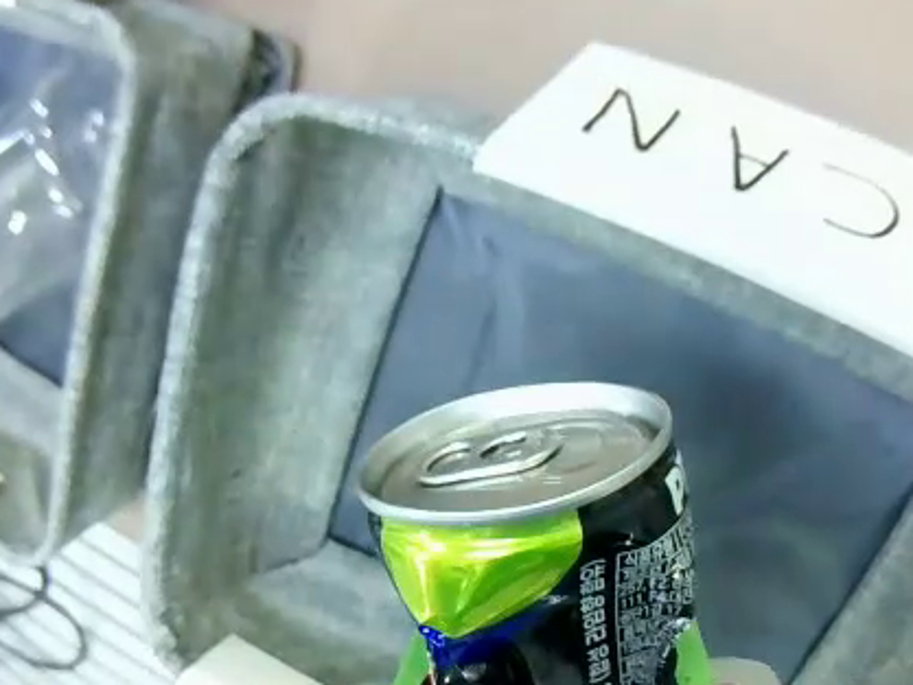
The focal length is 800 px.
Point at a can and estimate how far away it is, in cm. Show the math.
Pixel: (528, 506)
Edges: (433, 667), (693, 607)
Apparent span = √((693 − 433)² + (667 − 607)²) = 267 px
Physical span ≈ 4.2 cm
Distance = focal length × physical span ÷ apparent span = 800 × 4.2 ÷ 267 = 12.6 cm
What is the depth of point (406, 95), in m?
0.287
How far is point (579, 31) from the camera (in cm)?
26.7
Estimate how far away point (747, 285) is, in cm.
27.2
